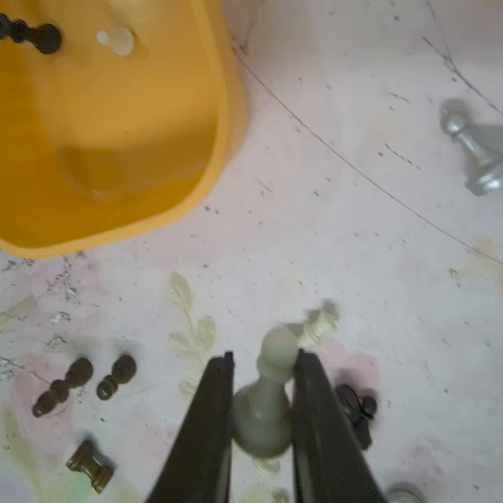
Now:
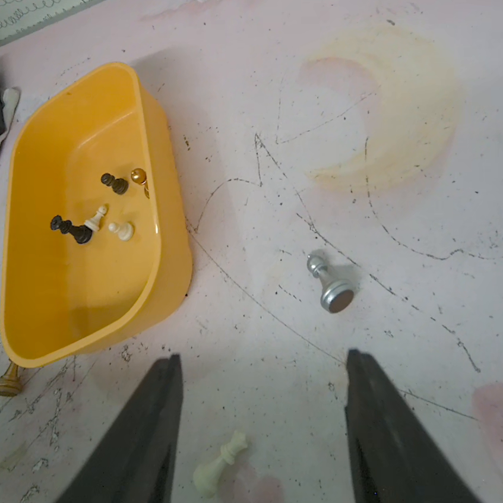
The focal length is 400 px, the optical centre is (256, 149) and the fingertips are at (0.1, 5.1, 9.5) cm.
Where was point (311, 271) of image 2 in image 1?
[448, 133]
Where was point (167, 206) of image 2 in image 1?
[222, 21]
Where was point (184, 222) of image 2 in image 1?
[227, 36]
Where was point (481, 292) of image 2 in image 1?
out of view
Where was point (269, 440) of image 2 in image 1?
[363, 320]
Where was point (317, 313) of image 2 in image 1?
[443, 187]
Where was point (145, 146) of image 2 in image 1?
out of view
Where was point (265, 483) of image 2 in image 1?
[355, 359]
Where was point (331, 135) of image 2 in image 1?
out of view
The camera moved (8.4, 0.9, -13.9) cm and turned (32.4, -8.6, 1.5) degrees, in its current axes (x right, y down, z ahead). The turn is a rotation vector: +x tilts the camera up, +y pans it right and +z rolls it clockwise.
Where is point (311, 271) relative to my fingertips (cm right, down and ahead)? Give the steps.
Match in image 1: (448, 133)
Lens distortion: small
Corrected for the turn = (448, 133) rotated by (-32.4, 8.6, -1.5) degrees = (572, 385)
Shift in x = 572 − 311 = 261 px
Pixels from centre = 572 − 256 = 316 px
Depth = (focal length × move right − pixels from centre × move ahead) ÷ shift = (400 × 8.4 − 316 × (-13.9)) ÷ 261 = (3360 − (-4392.4)) ÷ 261 = 7752.4 ÷ 261 = 29.7 cm
Right of the camera ≈ 4.1 cm
Down from the camera ≈ 8.5 cm
From the fingertips = (right, down, depth) − fingertips = (4.1, 8.5, 29.7) − (0.1, 5.1, 9.5) = (4.0, 3.4, 20.2) cm
Would the fingertips close on that exact spot? no
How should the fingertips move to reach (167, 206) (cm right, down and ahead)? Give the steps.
Match in image 1: (222, 21)
Lens distortion: small
Corrected for the turn = (222, 21) rotated by (-32.4, 8.6, -1.5) degrees = (284, 254)
Shift in x = 284 − 167 = 117 px
Pixels from centre = 284 − 256 = 28 px
Depth = (focal length × move right − pixels from centre × move ahead) ÷ shift = (400 × 8.4 − 28 × (-13.9)) ÷ 117 = (3360 − (-389.2)) ÷ 117 = 3749.2 ÷ 117 = 32.0 cm
Right of the camera ≈ -7.1 cm
Down from the camera ≈ 4.2 cm
From the fingertips = (right, down, depth) − fingertips = (-7.1, 4.2, 32.0) − (0.1, 5.1, 9.5) = (-7.2, -0.9, 22.5) cm
Would the fingertips close on that exact spot? no
